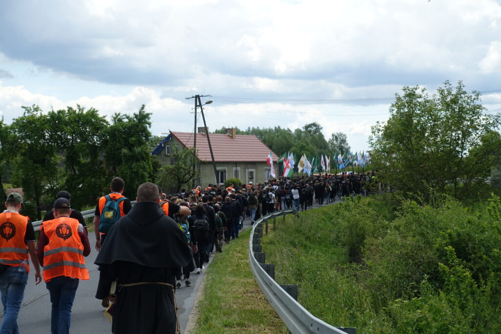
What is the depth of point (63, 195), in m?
11.835
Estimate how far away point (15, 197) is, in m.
10.528
